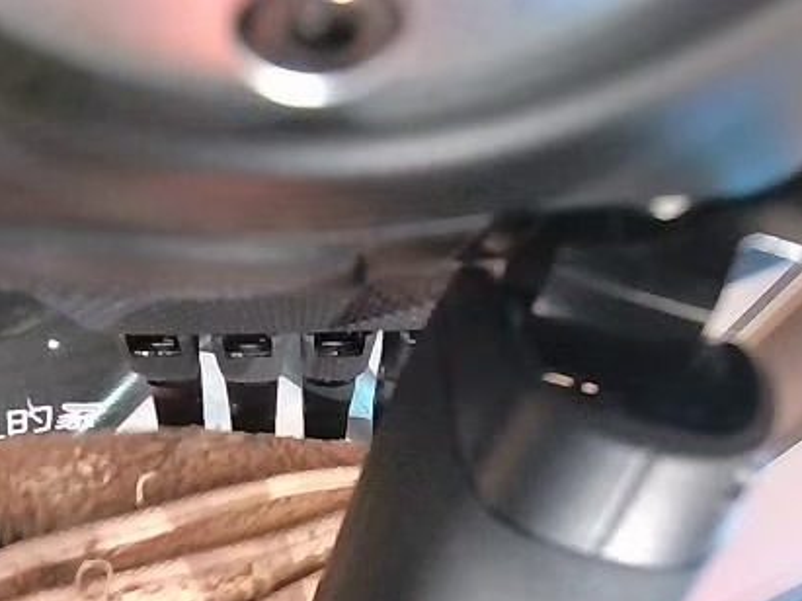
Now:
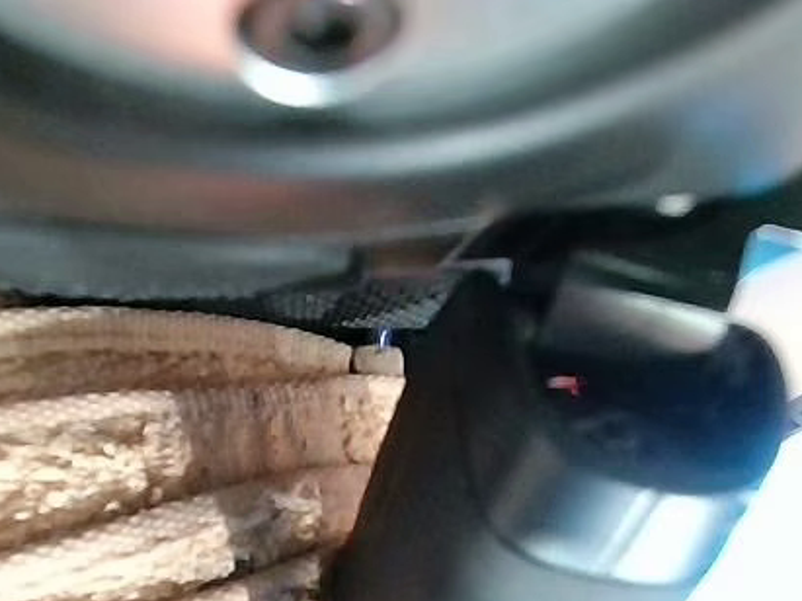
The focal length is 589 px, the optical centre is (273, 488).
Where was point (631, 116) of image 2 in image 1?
on the gripper
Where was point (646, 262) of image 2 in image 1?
on the gripper
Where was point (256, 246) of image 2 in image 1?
on the gripper
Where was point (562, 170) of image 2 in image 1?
on the gripper
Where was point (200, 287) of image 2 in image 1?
on the gripper
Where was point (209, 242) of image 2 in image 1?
on the gripper
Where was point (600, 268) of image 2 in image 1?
on the gripper
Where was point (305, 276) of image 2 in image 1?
on the gripper
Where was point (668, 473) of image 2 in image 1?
on the gripper
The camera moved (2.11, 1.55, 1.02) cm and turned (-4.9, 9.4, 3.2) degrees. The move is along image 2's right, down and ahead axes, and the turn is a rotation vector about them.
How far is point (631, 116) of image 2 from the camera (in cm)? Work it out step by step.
Same point in image 1: it moves with the camera, so can't triangulate
Estimated depth ≈ 5.0 cm
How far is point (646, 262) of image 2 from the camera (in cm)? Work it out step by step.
Same point in image 1: it moves with the camera, so can't triangulate
Estimated depth ≈ 5.4 cm
